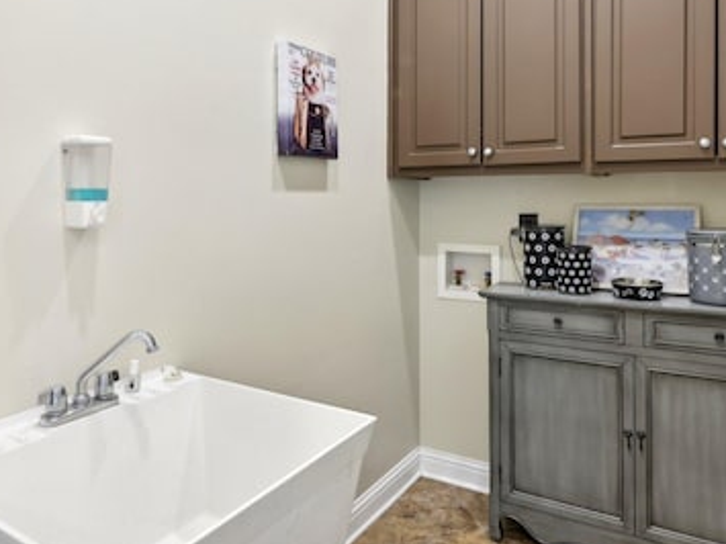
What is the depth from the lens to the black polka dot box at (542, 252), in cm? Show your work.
Edge pixels: (541, 224), (541, 288)
Actual size across the line of sight ≈ 26.8 cm
Apparent size = 288 - 224 = 64 px
Focal length ≈ 560 px
Distance from the camera = focal length × actual size / apparent size = 560 × 26.8 / 64 = 234.5 cm
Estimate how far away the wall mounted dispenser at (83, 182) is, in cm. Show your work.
Edge pixels: (86, 136), (86, 229)
Actual size across the line of sight ≈ 22.5 cm
Apparent size = 229 - 136 = 93 px
Distance from the camera = focal length × actual size / apparent size = 560 × 22.5 / 93 = 135.5 cm
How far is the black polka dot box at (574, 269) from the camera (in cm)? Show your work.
Edge pixels: (574, 243), (574, 294)
Actual size across the line of sight ≈ 20.3 cm
Apparent size = 294 - 243 = 51 px
Distance from the camera = focal length × actual size / apparent size = 560 × 20.3 / 51 = 222.9 cm
